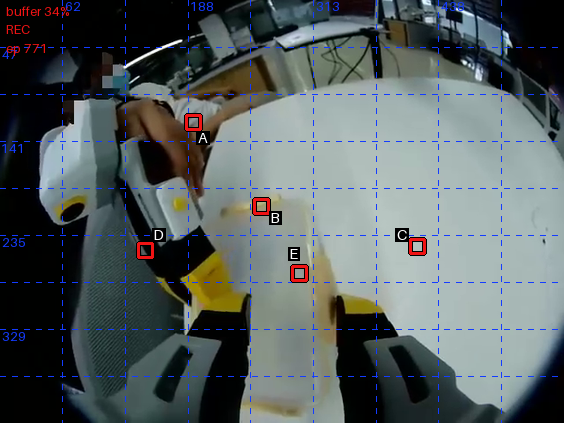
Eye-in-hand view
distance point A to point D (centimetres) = 68.0
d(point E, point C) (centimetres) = 13.2
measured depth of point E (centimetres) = 19.4
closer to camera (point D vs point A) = point D
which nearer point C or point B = point C
